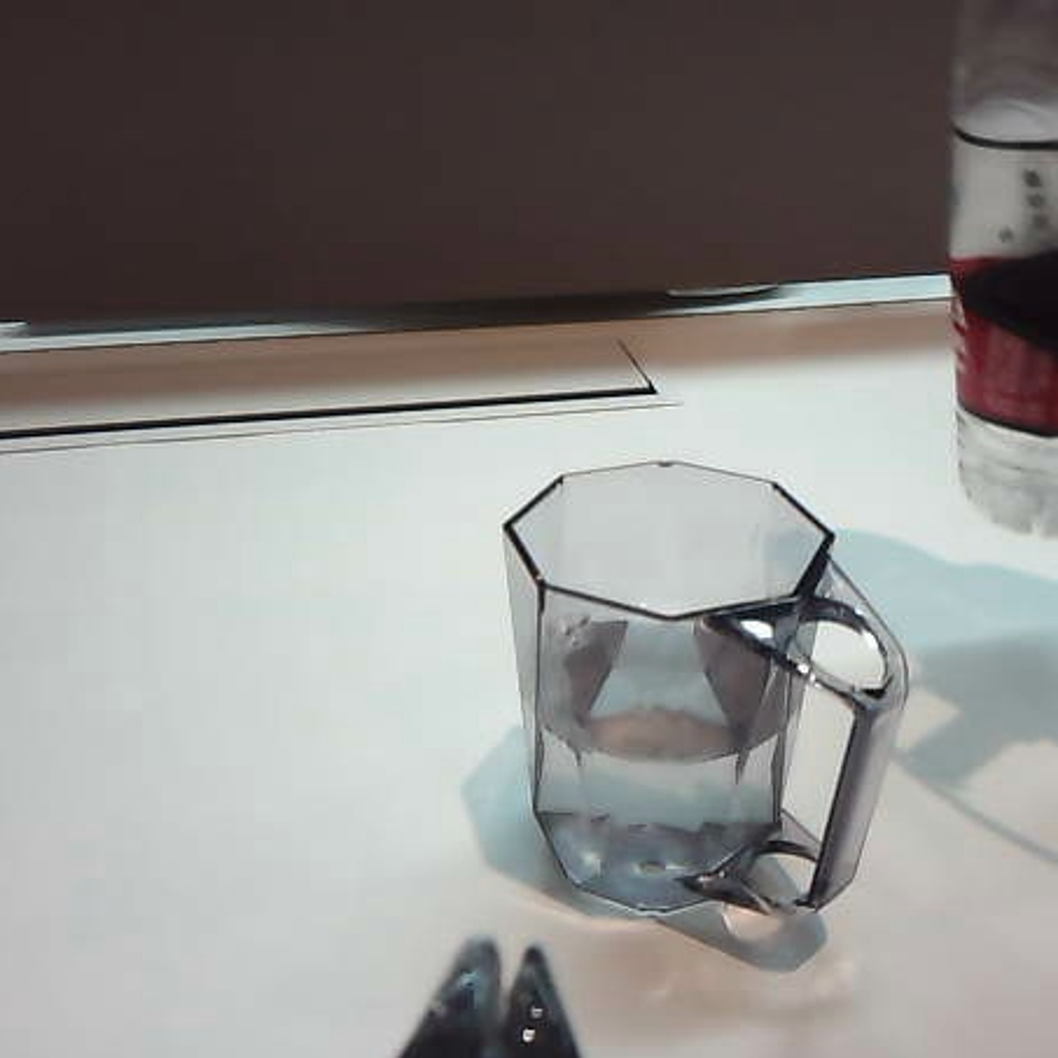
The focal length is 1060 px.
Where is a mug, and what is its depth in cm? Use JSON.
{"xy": [671, 690], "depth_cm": 25.4}
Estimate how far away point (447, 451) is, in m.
0.565
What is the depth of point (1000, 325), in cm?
32.2
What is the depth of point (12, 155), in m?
0.619
